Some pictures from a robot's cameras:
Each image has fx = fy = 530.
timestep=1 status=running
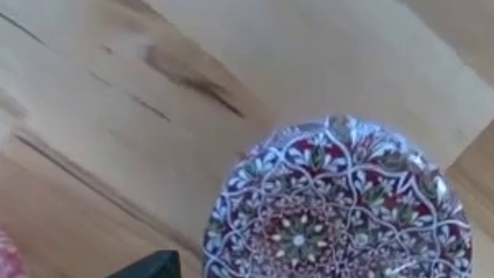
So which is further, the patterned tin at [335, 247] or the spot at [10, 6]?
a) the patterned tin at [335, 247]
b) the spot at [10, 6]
b
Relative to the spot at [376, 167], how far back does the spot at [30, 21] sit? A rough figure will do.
4 cm
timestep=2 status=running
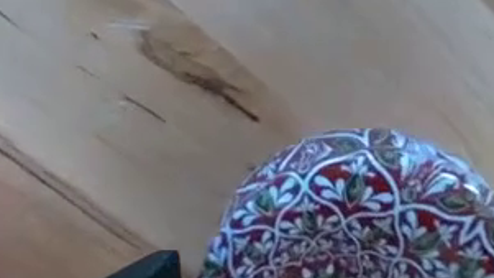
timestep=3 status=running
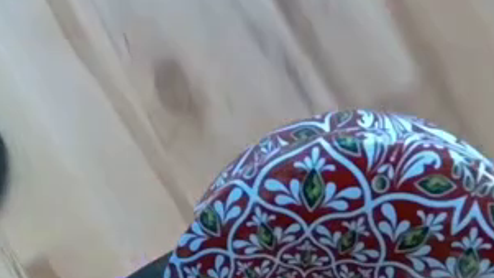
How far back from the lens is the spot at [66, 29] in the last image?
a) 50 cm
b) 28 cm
b
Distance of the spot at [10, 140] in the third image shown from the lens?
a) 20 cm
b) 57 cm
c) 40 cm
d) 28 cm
d
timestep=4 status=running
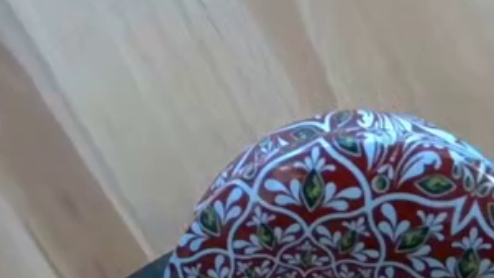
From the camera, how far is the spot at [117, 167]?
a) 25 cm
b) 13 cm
b
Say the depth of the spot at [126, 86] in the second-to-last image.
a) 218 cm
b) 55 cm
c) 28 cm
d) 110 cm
c
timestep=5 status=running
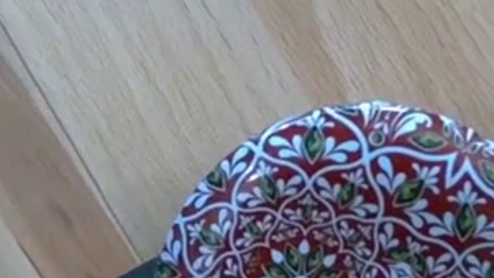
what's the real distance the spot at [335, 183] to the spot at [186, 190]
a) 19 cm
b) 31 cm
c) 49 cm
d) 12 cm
a
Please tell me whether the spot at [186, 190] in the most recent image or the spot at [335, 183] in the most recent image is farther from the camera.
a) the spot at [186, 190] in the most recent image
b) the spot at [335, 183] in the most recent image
a
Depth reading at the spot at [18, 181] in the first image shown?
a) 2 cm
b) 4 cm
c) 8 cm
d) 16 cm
d
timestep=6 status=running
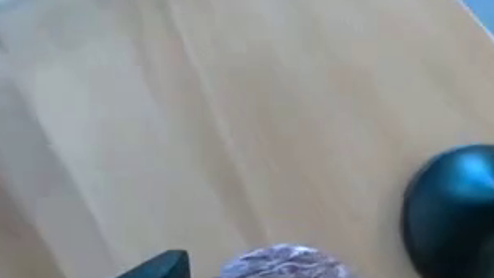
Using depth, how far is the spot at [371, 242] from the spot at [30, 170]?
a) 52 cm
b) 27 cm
b
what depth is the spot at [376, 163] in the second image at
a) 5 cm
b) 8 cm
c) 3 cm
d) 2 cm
b
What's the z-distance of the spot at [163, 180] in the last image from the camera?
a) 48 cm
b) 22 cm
b
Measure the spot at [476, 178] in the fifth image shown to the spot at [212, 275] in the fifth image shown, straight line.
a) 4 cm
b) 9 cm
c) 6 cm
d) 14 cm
a
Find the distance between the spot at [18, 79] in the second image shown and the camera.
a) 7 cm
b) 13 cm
b
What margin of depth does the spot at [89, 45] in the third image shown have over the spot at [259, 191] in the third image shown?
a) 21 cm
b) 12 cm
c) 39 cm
a
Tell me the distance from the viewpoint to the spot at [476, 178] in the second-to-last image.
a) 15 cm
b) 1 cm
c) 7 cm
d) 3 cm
c
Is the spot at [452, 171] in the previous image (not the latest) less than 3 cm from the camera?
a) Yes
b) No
b
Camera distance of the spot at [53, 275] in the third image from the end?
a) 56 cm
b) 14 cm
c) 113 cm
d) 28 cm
d
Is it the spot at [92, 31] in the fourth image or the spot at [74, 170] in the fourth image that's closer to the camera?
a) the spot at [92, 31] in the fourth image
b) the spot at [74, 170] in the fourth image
a
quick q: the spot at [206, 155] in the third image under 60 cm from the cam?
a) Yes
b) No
a
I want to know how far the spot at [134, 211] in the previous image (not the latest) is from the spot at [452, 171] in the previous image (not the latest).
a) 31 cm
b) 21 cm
b
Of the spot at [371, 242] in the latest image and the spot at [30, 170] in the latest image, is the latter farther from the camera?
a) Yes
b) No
a
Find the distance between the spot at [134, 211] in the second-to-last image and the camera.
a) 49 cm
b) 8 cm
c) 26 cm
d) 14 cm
c
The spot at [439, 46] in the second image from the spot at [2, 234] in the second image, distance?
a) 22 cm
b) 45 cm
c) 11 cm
c
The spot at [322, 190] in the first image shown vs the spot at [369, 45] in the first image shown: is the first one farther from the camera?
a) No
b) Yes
a
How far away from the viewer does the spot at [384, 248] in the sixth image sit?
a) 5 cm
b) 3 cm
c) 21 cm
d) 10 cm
c
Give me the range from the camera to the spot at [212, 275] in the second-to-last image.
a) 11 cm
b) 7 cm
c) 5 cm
b
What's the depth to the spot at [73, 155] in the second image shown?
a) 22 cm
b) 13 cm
b
